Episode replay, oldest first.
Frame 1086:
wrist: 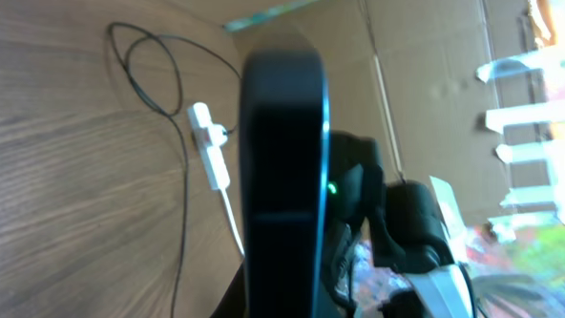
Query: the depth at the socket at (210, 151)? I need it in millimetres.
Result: 725 mm
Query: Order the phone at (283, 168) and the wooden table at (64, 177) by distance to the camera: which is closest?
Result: The phone
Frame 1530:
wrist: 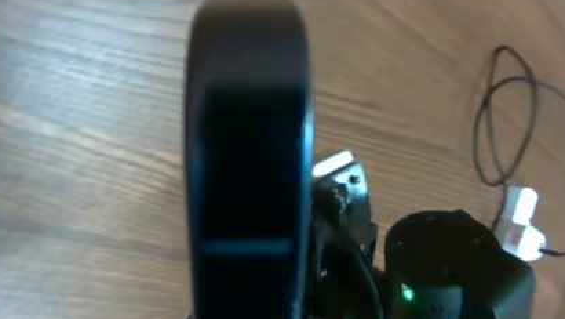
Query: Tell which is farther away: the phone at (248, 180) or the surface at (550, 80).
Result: The surface at (550, 80)
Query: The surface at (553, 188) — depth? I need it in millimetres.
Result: 827 mm
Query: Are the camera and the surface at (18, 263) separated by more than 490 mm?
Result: Nope
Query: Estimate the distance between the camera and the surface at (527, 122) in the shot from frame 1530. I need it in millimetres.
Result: 717 mm
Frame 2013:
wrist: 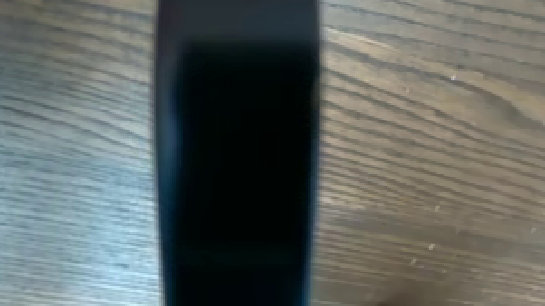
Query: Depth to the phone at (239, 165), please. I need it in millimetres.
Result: 49 mm
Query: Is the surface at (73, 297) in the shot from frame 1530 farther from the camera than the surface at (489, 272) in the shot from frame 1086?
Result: Nope
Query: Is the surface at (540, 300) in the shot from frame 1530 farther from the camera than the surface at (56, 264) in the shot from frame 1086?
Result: Yep
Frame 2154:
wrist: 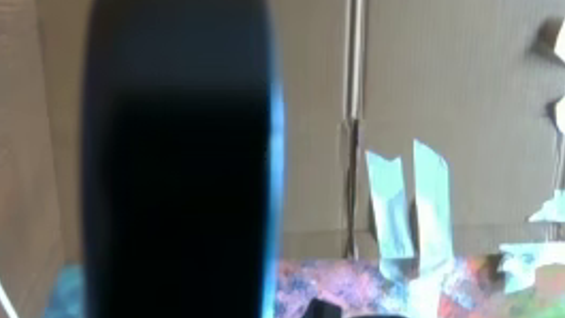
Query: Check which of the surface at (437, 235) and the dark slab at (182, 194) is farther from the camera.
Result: The surface at (437, 235)
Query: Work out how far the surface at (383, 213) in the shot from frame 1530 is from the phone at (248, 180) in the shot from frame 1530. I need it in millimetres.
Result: 504 mm
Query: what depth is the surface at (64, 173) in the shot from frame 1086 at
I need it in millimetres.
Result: 409 mm
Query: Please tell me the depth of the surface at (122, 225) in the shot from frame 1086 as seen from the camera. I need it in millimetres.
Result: 480 mm
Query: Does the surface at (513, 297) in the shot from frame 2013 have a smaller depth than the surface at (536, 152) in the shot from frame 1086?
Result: Yep
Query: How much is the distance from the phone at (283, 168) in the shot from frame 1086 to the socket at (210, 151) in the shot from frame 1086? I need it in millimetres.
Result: 696 mm
